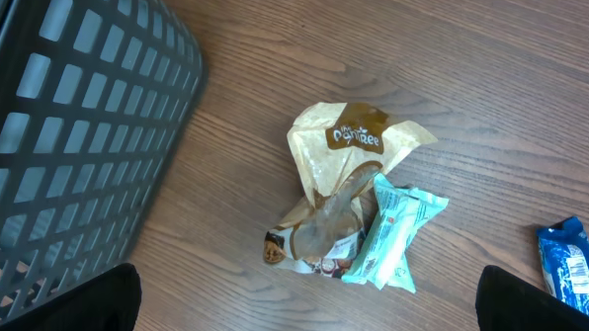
hmm, the teal packet @ (x=409, y=206)... left of my hand or right?
I'm going with right.
How much lateral travel brings the tool tip in line with the tan packet @ (x=350, y=142) (millimeters)?
Close to 44 mm right.
Do we move right or left to line up with the blue bar wrapper @ (x=570, y=272)?
It's right for the blue bar wrapper @ (x=570, y=272).
How far is it, along the gripper's heading, from the fingertips to the blue bar wrapper @ (x=570, y=272) (millimeters)?
Around 174 mm forward.
